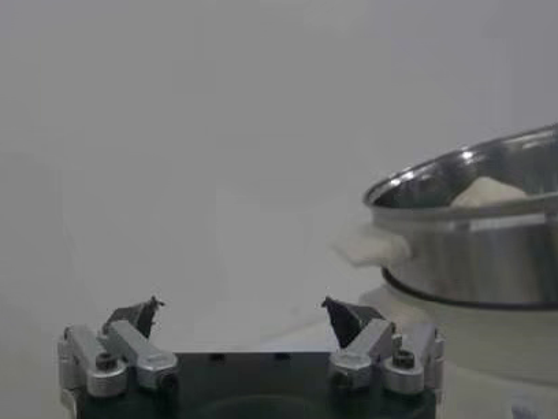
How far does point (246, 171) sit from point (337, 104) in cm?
16.7

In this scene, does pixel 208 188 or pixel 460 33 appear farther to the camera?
pixel 460 33

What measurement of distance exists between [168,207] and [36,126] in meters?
0.214

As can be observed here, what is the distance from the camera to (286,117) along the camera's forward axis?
665 mm

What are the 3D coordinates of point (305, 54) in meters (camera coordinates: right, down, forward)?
(0.036, -0.224, 0.659)

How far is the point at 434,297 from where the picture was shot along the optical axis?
1.171 ft

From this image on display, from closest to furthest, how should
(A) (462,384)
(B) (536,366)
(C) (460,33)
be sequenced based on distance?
(B) (536,366)
(A) (462,384)
(C) (460,33)

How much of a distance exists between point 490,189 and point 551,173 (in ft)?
0.298

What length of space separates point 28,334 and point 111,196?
0.239m

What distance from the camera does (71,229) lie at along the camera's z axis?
609 millimetres

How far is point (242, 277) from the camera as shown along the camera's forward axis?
0.685m

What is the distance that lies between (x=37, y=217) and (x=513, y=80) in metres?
0.742

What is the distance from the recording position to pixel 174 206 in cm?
64.2

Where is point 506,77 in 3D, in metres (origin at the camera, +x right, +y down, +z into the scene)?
(0.345, -0.203, 0.737)

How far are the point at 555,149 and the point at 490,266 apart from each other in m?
0.256

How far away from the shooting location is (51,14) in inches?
22.10

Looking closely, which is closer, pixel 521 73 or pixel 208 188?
pixel 208 188

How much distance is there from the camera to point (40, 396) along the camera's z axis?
0.634 m

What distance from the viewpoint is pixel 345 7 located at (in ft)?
2.183

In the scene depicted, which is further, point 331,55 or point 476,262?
point 331,55

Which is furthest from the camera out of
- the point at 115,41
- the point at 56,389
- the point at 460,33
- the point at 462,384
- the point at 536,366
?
the point at 460,33

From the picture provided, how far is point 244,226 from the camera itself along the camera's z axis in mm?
673

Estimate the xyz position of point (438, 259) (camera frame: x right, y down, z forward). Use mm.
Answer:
(112, 36, 341)
